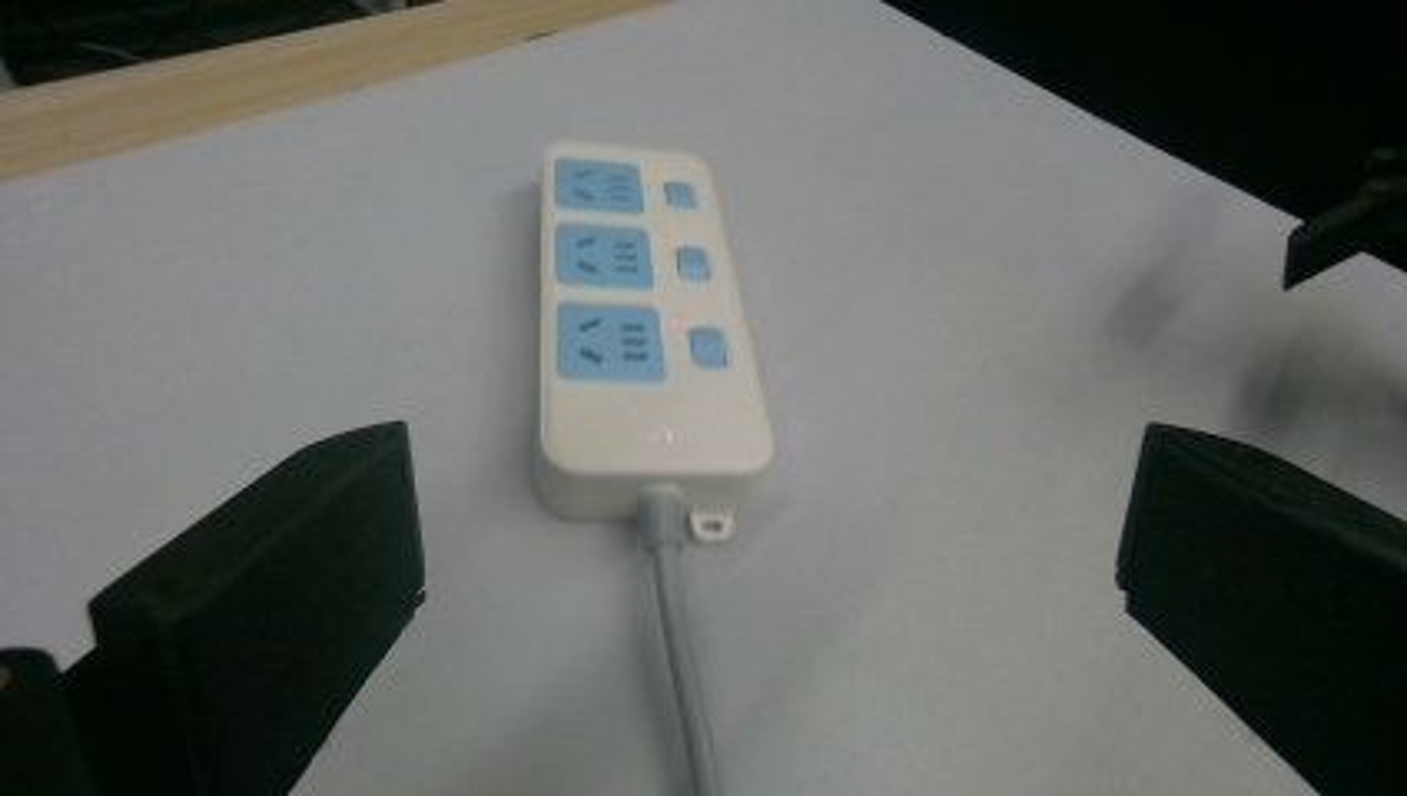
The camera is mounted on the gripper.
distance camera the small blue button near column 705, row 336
24.8 cm
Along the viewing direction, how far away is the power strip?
22.1 cm
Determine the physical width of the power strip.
7.0 cm
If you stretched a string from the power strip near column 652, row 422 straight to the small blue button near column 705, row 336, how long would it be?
4.3 cm
